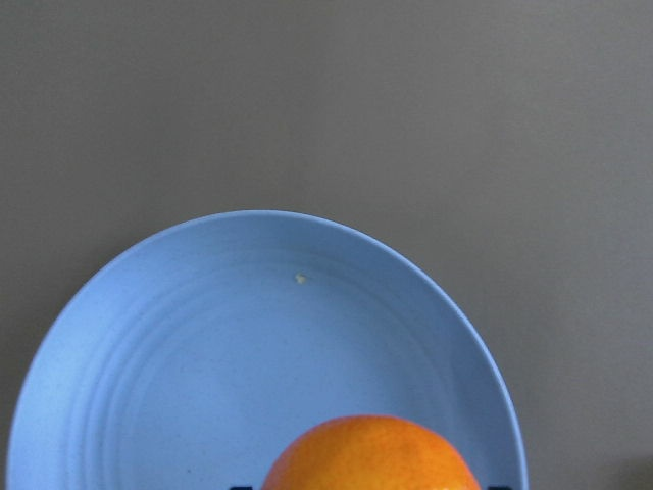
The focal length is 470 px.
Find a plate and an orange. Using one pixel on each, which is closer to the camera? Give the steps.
Plate: pixel (204, 348), depth ~ 23.9 cm
Orange: pixel (372, 454), depth ~ 13.2 cm
Comparison: 13.2 < 23.9
Closer: orange
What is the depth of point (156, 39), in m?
0.273
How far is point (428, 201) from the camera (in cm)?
24.0
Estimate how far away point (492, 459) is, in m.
0.198
